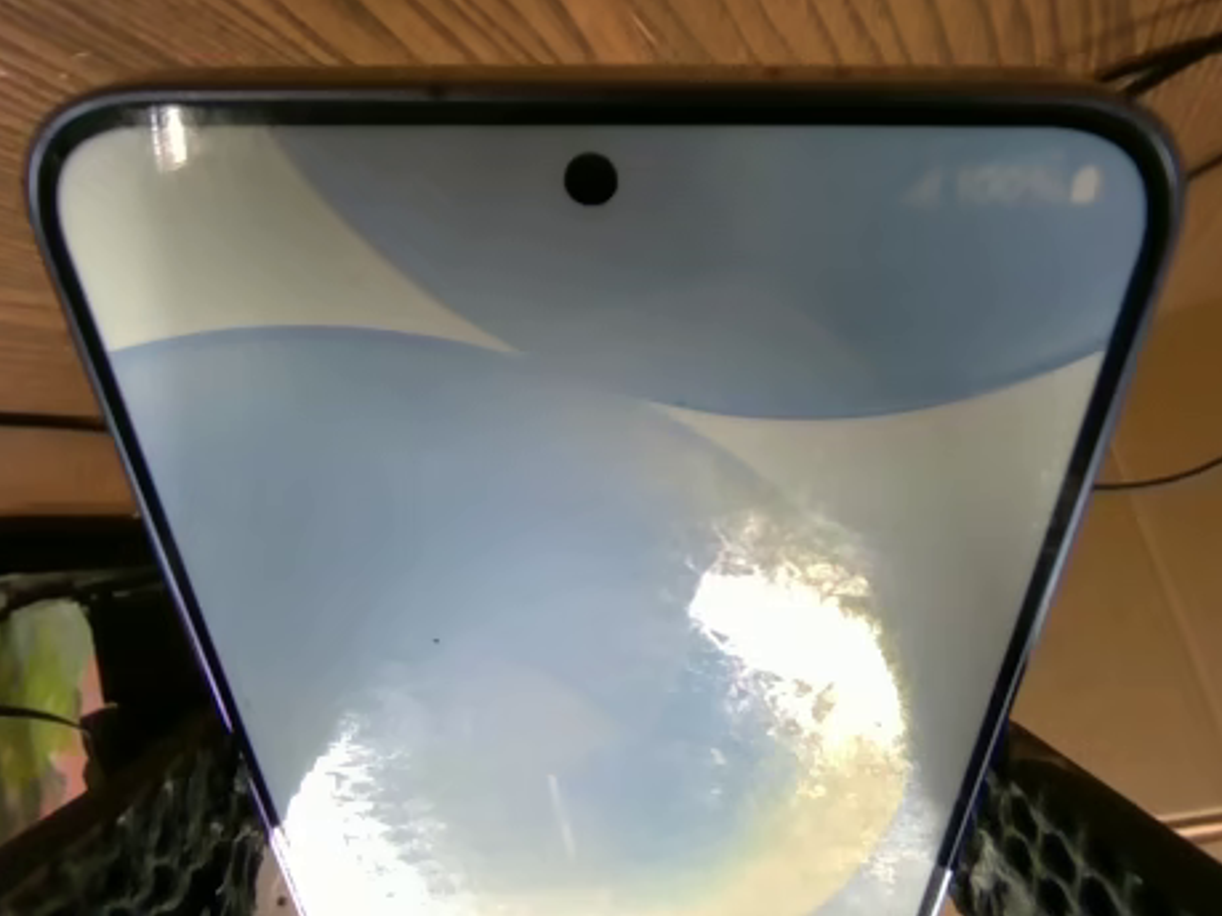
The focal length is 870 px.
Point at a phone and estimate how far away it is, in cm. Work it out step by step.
Position in the image: (611, 368)
Edge pixels: (139, 497), (1084, 497)
Size in pixels = 1084 - 139 = 945 px
Physical size ≈ 8.0 cm
Distance = focal length * physical size / size in pixels = 870 * 8.0 / 945 = 7.4 cm
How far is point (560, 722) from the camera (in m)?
0.09
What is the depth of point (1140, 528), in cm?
78.2
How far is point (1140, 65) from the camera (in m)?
0.27
